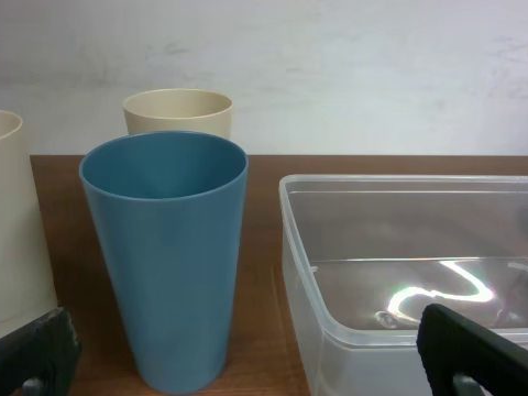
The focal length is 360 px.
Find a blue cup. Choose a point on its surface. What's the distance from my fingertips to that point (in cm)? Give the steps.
Where the fingertips would meet: at (248, 325), depth ~ 9.5 cm
Blue cup: at (164, 177), depth ~ 24.7 cm
Forward = object depth - fingertip depth = 24.7 - 9.5 = 15.2 cm
Right of the fingertips ~ -6.0 cm
Down from the fingertips ~ -4.8 cm
Straight-line distance = sqrt(forward**2 + right**2 + down**2) = sqrt(15.2**2 + (-6.0)**2 + (-4.8)**2) = 17.0 cm
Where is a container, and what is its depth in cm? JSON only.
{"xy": [472, 243], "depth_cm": 38.8}
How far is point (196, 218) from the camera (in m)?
0.17
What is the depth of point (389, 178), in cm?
34.5
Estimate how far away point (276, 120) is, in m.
0.62
